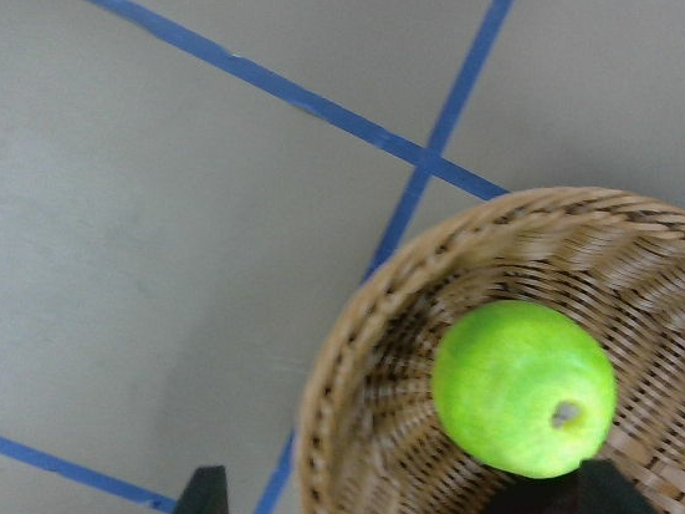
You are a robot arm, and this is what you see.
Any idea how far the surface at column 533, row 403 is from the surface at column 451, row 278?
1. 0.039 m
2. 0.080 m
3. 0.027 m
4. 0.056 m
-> 2
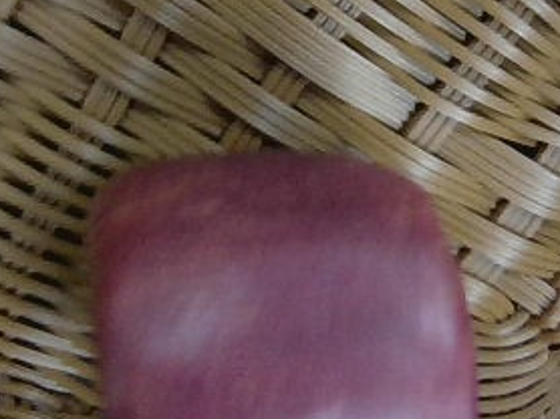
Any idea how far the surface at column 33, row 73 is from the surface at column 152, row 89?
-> 0.025 m
